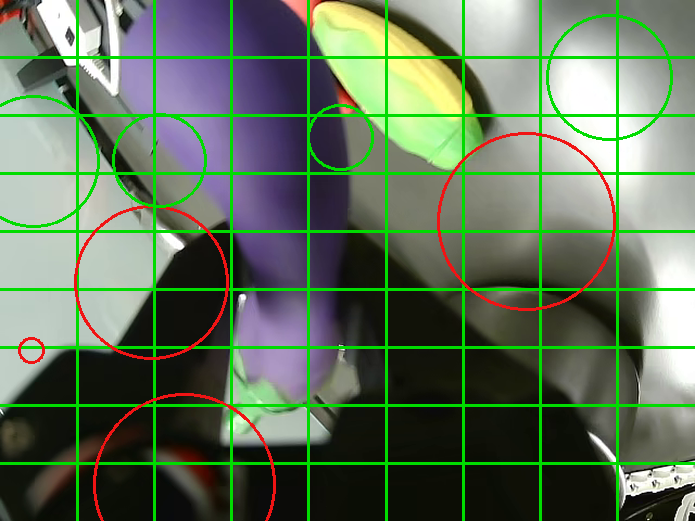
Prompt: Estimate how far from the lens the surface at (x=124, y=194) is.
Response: The z-distance from the camera to the surface at (x=124, y=194) is 52.9 centimeters.

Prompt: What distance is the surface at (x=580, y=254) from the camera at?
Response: The camera sees the surface at (x=580, y=254) at a depth of 25.6 centimeters.

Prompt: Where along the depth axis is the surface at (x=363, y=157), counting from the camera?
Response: The distance between the lens and the surface at (x=363, y=157) is 31.3 centimeters.

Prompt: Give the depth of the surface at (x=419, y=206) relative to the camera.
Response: From the viewpoint of this photo, the surface at (x=419, y=206) is 31.0 centimeters away.

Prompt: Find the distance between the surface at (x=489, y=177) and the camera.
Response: The z-distance from the camera to the surface at (x=489, y=177) is 26.5 centimeters.

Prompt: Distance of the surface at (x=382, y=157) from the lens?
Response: From where the picture was taken, the surface at (x=382, y=157) is about 30.4 centimeters away.

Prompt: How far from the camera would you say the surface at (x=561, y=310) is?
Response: The camera depth at the surface at (x=561, y=310) is 25.9 centimeters.

